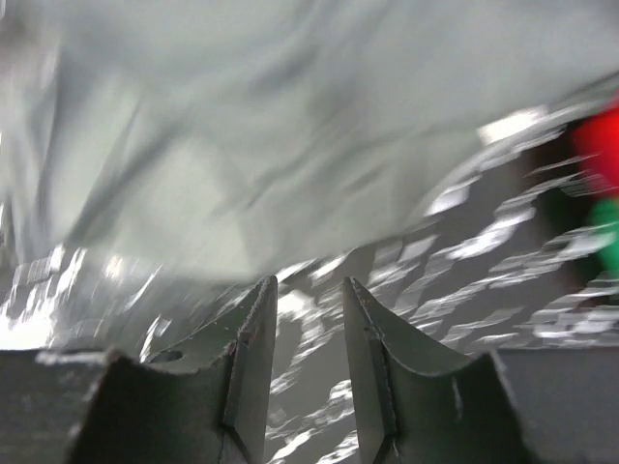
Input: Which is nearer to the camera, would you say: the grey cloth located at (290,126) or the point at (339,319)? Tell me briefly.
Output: Closer: the grey cloth located at (290,126)
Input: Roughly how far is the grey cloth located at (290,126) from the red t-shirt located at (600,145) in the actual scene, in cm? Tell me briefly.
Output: Roughly 23.0 cm.
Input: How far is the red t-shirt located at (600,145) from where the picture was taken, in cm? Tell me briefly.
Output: It's roughly 27.8 cm from the lens.
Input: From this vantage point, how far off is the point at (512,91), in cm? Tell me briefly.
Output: 26.3 cm.
